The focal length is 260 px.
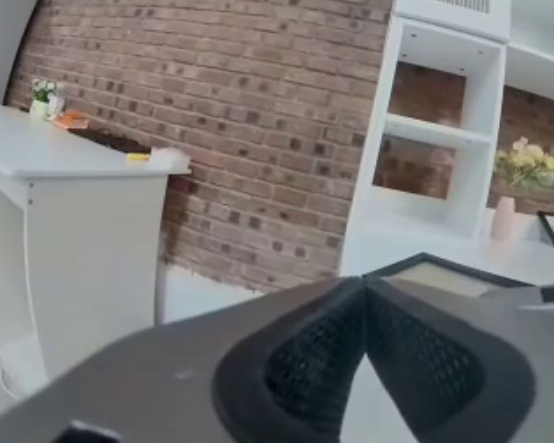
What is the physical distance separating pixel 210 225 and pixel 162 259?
25.9 centimetres

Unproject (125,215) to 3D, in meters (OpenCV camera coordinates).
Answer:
(-0.417, 0.000, 0.746)

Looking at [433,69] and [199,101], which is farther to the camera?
[199,101]

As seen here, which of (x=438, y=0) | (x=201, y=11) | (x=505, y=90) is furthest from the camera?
(x=201, y=11)

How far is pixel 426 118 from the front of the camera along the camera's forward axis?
2.312 feet

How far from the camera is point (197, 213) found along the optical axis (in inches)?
39.40

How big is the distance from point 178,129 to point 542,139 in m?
1.347

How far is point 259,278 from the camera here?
98.8 centimetres

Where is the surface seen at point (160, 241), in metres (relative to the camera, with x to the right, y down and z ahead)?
(-0.444, 0.088, 1.069)

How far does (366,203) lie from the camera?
0.546 metres

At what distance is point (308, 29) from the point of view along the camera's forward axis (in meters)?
0.758

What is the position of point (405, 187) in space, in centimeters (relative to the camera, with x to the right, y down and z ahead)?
(40.4, -9.6, 78.0)

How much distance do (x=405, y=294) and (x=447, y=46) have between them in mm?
677

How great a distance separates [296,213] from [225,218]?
0.251 meters

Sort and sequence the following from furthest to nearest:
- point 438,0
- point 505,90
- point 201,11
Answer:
point 201,11, point 505,90, point 438,0

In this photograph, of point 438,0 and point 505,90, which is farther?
point 505,90

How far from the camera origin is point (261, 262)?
3.193 feet

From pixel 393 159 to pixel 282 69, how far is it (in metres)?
0.488

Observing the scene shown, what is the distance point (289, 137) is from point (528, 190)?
34.36 inches

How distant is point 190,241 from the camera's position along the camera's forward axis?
1.033 meters

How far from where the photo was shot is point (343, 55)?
746 millimetres

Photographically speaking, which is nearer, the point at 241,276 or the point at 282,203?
the point at 282,203

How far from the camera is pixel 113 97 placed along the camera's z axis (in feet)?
3.360
